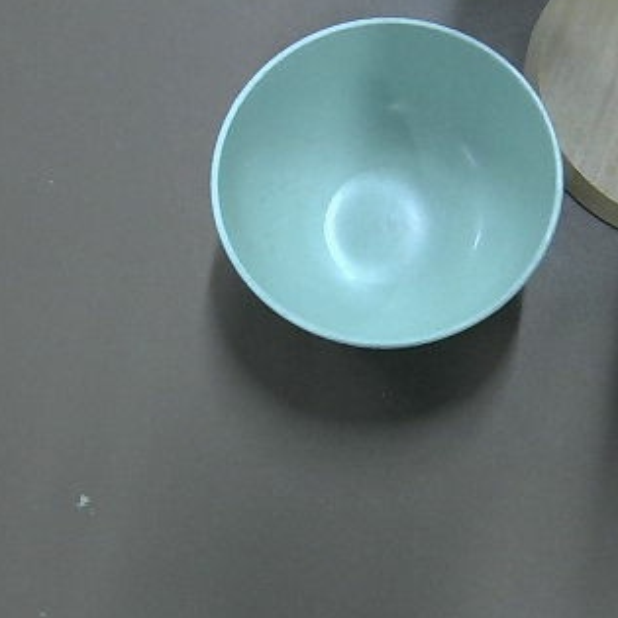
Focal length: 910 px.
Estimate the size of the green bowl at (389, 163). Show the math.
Real size: about 13.2 cm
Edge pixels: (212, 182), (562, 182)
Size in the image = 562 - 212 = 350 px
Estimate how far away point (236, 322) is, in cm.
39.5
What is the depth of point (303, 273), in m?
0.374
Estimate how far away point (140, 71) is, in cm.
42.3
